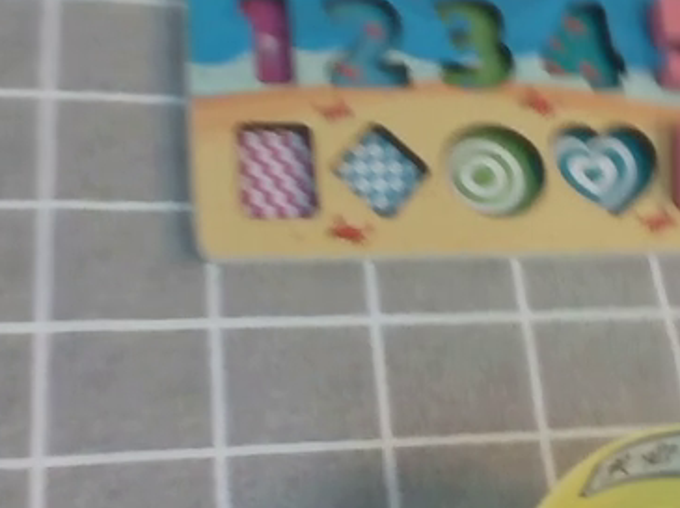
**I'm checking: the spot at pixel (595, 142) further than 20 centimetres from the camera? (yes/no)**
yes

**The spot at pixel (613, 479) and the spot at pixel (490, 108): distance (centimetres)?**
approx. 14.4 centimetres

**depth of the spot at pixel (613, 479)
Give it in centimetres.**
approx. 28.7 centimetres

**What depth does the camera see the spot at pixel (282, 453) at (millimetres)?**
approx. 317 millimetres

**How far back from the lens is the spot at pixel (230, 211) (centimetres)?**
approx. 34.8 centimetres

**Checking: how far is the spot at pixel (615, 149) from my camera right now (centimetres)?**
approx. 38.5 centimetres

